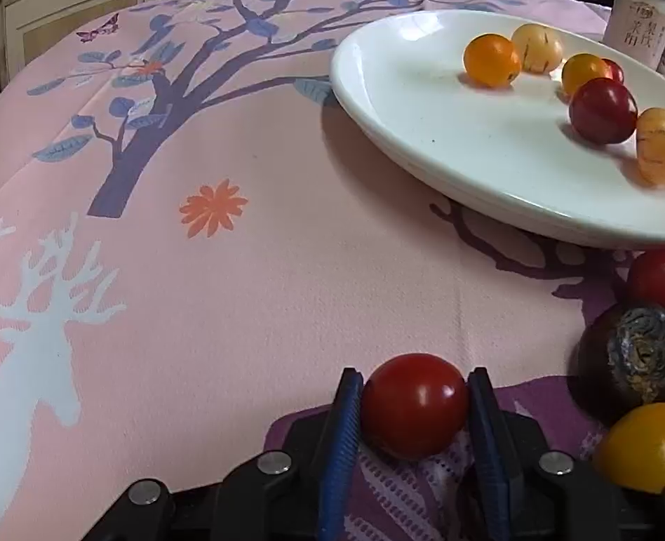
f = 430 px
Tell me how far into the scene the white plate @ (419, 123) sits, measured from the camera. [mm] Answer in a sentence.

I'd say 219 millimeters.

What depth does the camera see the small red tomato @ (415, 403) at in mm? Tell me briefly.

About 106 millimeters from the camera.

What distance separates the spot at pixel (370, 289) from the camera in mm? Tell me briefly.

158 millimeters from the camera.

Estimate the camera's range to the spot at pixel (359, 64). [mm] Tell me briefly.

Estimated at 227 millimeters.

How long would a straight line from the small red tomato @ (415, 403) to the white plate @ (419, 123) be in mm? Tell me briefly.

Straight line: 162 millimeters.

